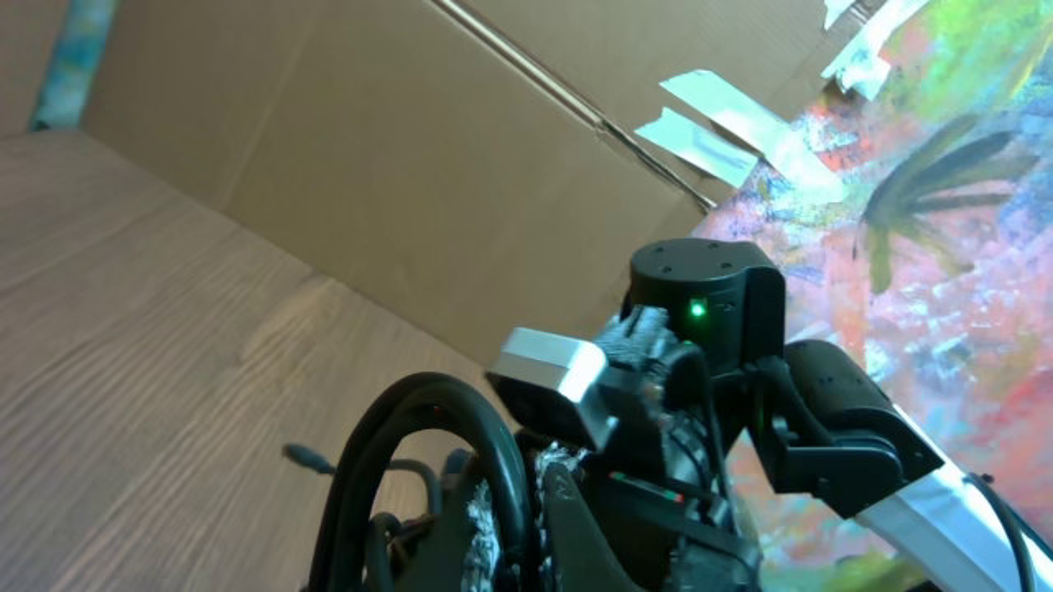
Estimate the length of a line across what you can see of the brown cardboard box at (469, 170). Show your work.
True size ≈ 85.3 cm
Endpoints: (100, 79), (692, 225)
Size in pixels = sqrt((692 - 100)^2 + (225 - 79)^2) = 610 px
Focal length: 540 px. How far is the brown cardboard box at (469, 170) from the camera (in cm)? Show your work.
Distance from the camera = focal length * true size / size in pixels = 540 * 85.3 / 610 = 75.5 cm
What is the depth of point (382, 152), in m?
0.758
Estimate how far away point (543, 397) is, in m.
0.188
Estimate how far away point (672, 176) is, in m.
0.775
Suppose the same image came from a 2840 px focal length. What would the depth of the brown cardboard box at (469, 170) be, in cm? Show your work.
Distance from the camera = focal length * true size / size in pixels = 2840 * 85.3 / 610 = 397.1 cm
